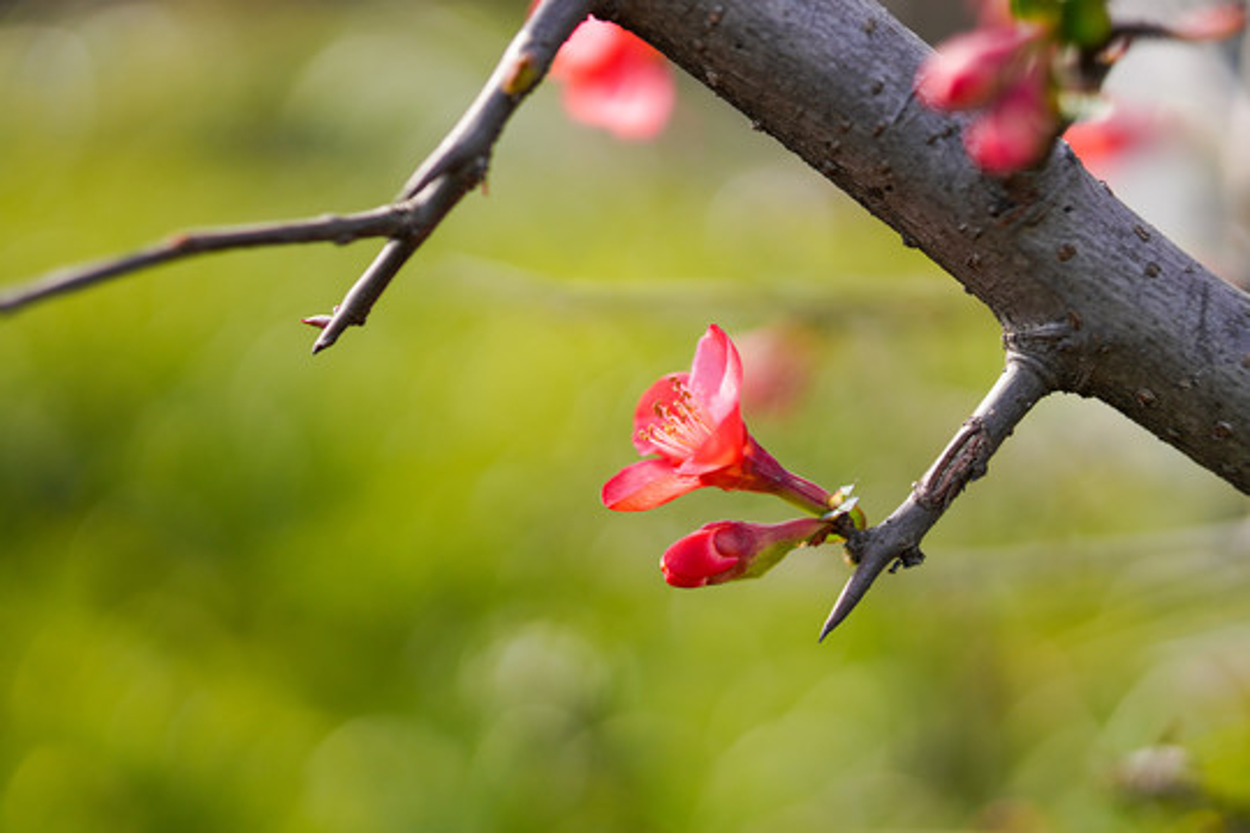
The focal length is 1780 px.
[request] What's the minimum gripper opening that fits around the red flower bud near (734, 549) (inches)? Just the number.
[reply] 0.3
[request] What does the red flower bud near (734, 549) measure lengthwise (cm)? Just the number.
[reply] 2.7
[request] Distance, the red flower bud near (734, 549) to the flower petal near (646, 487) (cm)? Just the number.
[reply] 1.7
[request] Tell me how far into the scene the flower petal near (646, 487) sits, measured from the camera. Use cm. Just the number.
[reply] 27.6
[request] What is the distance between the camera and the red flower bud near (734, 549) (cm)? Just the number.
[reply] 27.5
